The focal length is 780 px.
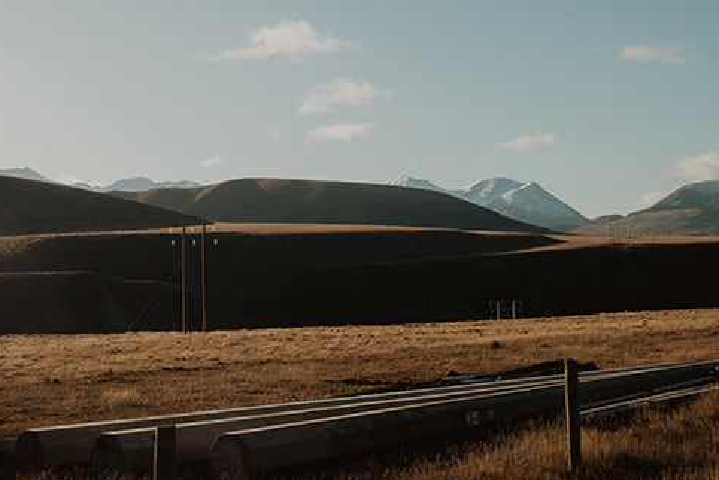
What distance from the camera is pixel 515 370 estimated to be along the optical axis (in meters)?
20.1

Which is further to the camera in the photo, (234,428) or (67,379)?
(67,379)

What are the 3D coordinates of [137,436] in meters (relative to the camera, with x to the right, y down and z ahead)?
(-3.04, 2.65, 10.69)

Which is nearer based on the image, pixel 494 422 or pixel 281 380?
pixel 494 422

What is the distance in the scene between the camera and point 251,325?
70227mm

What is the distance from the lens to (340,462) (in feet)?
36.5

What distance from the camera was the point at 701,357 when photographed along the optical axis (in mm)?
23500

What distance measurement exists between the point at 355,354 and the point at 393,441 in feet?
55.3

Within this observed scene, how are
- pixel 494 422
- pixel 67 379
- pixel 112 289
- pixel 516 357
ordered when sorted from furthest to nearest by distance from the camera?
pixel 112 289 > pixel 516 357 > pixel 67 379 > pixel 494 422

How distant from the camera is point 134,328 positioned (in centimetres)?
6556

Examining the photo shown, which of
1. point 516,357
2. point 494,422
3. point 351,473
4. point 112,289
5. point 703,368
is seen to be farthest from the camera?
point 112,289

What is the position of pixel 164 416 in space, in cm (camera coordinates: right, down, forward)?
(-333, 298, 1332)

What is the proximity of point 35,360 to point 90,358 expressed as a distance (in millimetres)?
1988

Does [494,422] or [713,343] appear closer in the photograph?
[494,422]

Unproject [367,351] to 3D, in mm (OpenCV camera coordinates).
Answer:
(225, 4106, 29670)

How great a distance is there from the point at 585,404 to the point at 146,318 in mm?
58832

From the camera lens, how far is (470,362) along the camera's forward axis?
81.6ft

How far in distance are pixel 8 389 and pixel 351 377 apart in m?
8.91

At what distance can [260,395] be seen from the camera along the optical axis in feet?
57.5

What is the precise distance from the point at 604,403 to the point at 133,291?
63209 millimetres

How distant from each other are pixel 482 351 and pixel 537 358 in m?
3.32

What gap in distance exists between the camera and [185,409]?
15.8 meters

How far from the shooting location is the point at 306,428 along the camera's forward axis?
10.5 metres
